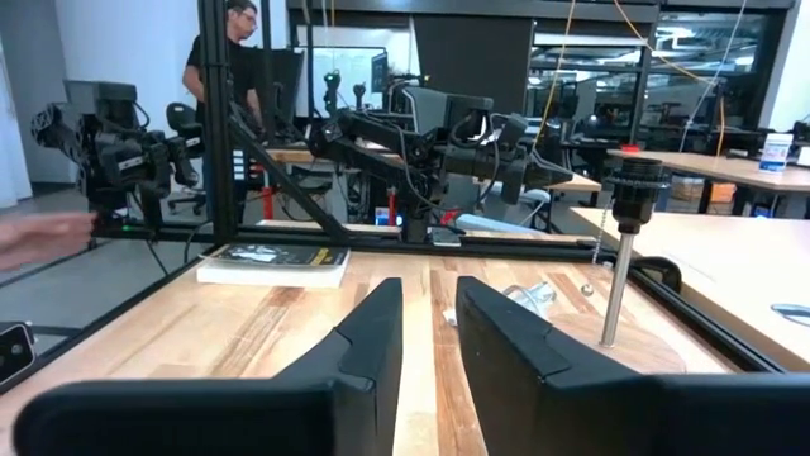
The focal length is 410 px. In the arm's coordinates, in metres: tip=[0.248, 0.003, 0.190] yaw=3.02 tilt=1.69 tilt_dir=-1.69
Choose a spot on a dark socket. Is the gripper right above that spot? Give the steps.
Dark socket: pixel (639, 184)
Spot straight below the gripper: below the picture
Offset right in the picture ≈ 0.200 m
Offset up in the picture ≈ 0.257 m
Picture right, in the arm's axes = (cos(yaw), sin(yaw)) = (cos(3.02), sin(3.02)) = (-0.993, 0.121)
Picture up, in the arm's axes = (-sin(yaw), cos(yaw)) = (-0.121, -0.993)
Move = offset right × picture right + offset up × picture up = 0.200 × (-0.993, 0.121) + 0.257 × (-0.121, -0.993) = (-0.230, -0.231) m
Goal = tip + move = (0.248, 0.003) + (-0.230, -0.231) = (0.018, -0.228) m
Distance to move = √((-0.230)² + (-0.231)²) = 0.326 m
Lined up (within 0.02 m)? 0.326 ≥ 0.02, so no
